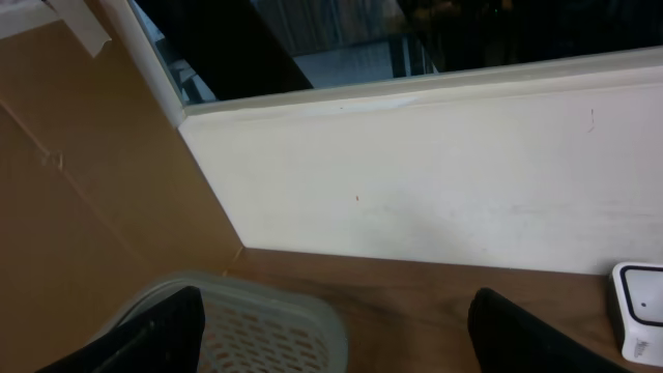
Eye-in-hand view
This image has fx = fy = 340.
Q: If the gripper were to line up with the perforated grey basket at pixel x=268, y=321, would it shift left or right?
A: Left.
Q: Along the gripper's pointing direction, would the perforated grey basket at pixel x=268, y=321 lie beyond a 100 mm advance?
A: Yes.
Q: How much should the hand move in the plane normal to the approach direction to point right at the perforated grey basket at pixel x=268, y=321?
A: 76 mm left, 243 mm down.
